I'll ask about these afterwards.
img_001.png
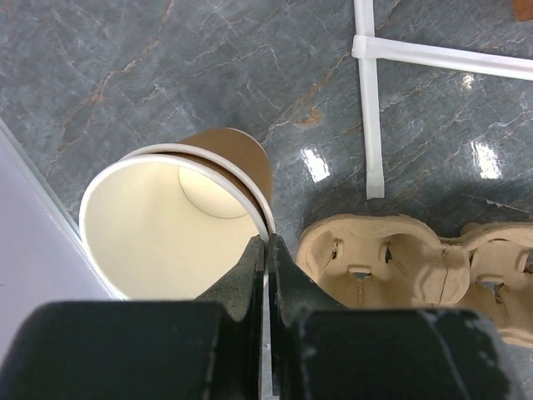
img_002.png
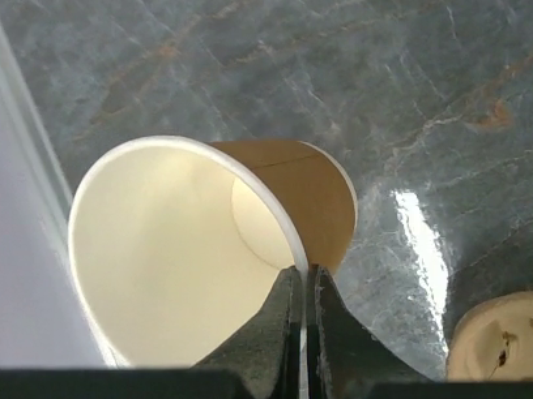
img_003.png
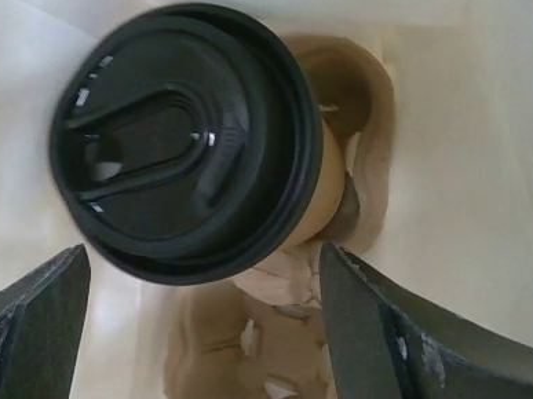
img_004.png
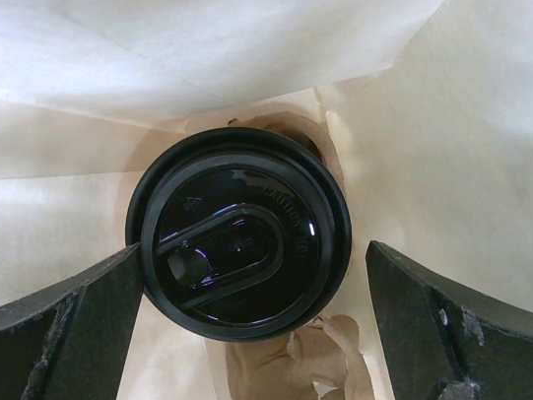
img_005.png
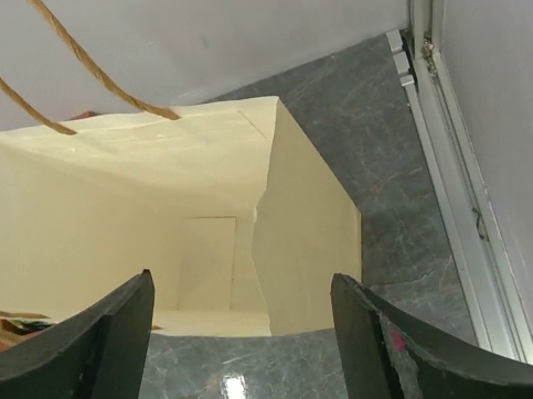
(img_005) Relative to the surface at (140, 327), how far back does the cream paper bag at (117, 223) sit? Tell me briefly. 25.5 centimetres, approximately.
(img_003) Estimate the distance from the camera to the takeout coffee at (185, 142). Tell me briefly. 17.1 centimetres or so.
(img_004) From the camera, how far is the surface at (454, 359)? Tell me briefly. Looks like 8.4 centimetres.
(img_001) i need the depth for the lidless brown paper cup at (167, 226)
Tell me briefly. Roughly 19.1 centimetres.
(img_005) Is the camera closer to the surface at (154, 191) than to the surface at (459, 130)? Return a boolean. true
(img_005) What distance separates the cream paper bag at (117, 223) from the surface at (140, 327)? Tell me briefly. Around 27.3 centimetres, point to point.
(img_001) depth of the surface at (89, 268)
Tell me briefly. About 35.7 centimetres.
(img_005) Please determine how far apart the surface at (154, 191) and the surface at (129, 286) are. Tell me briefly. Best guess: 26.9 centimetres.
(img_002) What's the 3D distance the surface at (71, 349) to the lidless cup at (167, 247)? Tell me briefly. 24.4 centimetres
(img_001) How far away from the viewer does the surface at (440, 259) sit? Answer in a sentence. I'd say 23.5 centimetres.
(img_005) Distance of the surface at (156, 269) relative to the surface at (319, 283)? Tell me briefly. About 22.9 centimetres, straight-line.
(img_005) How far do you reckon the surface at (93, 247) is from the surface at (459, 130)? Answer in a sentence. The distance is about 37.5 centimetres.
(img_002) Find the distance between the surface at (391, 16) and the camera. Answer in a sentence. I'd say 25.4 centimetres.
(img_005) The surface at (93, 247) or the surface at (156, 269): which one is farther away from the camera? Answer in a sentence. The surface at (156, 269) is the farther one.
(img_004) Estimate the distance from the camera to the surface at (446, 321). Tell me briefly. 8.8 centimetres or so.
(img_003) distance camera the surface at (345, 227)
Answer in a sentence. It's about 27.3 centimetres away.
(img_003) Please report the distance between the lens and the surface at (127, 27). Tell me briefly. Around 18.2 centimetres.
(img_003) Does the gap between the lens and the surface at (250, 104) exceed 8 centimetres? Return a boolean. true
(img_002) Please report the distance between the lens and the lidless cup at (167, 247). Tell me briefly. 19.1 centimetres.
